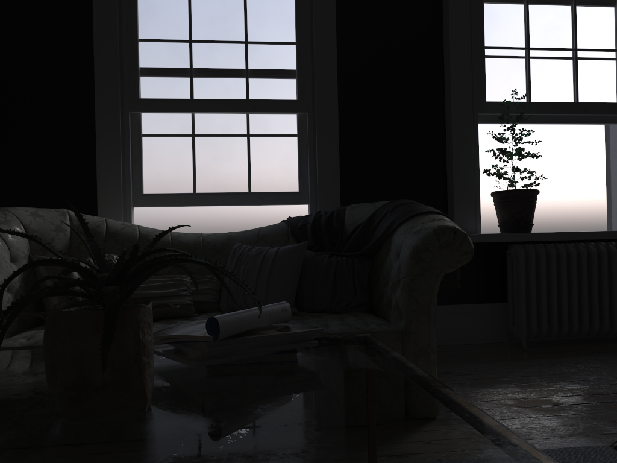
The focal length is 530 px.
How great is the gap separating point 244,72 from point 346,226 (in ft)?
5.19

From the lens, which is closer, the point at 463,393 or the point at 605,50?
the point at 463,393

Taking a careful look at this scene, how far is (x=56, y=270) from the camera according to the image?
304cm

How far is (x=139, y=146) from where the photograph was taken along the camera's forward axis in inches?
162

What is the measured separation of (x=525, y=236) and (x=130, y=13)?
350 cm

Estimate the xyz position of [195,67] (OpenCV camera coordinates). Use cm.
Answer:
(-87, -135, 413)

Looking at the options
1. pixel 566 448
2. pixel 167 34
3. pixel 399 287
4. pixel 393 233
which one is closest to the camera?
pixel 566 448

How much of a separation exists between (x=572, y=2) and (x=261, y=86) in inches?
108

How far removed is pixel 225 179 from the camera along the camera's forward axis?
421cm

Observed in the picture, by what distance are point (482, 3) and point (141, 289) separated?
354 cm

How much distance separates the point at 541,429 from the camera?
241 cm

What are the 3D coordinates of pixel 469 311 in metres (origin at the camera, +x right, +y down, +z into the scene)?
(1.34, 0.58, 4.46)

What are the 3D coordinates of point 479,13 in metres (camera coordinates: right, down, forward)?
(1.41, -1.88, 4.40)

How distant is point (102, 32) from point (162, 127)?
81cm

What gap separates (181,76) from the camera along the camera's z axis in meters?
4.12

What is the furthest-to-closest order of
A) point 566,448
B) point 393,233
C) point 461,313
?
point 461,313 → point 393,233 → point 566,448

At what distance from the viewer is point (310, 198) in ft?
13.8

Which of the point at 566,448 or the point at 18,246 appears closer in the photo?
the point at 566,448

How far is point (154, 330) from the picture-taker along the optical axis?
106 inches

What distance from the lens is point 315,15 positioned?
13.8 feet

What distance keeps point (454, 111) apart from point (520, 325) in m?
1.78

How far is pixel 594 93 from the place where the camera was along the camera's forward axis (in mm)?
4542
